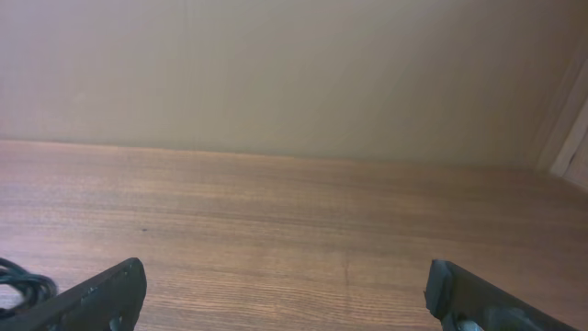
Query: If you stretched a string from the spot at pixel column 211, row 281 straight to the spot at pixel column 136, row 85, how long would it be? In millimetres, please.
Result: ~456 mm
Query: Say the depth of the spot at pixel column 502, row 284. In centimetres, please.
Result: ~33.7 cm
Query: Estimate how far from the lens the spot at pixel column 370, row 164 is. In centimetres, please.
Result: ~61.8 cm
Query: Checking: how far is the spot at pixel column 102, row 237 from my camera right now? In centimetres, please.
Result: ~37.8 cm
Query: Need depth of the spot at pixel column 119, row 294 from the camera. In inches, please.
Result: ~3.2 in
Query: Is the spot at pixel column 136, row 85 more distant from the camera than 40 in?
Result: No
